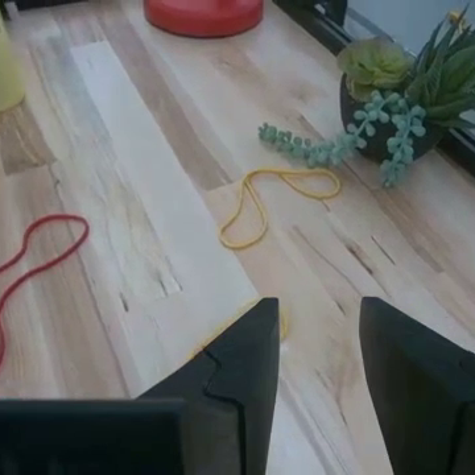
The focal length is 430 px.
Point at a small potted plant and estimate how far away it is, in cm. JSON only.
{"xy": [408, 94], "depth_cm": 31.8}
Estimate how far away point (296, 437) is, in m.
0.236
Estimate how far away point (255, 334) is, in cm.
8.3
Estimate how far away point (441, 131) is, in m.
0.343
